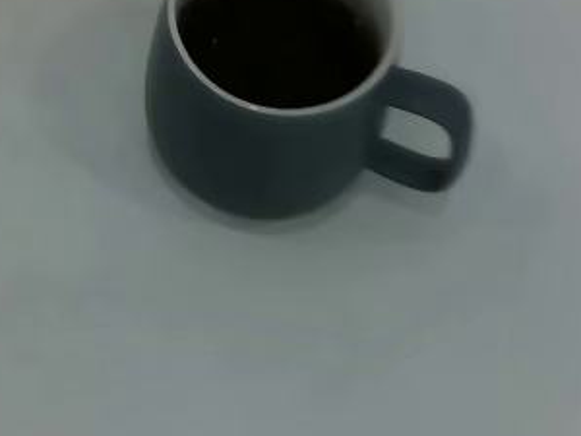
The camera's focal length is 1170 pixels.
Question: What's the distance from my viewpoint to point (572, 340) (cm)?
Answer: 46.4 centimetres.

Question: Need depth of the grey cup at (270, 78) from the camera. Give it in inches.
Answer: 17.7 inches.

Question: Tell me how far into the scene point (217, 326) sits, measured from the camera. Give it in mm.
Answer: 445 millimetres.

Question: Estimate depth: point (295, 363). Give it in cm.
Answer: 44.4 centimetres.

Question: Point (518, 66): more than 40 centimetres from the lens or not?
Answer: Yep.

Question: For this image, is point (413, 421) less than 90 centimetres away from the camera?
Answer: Yep.

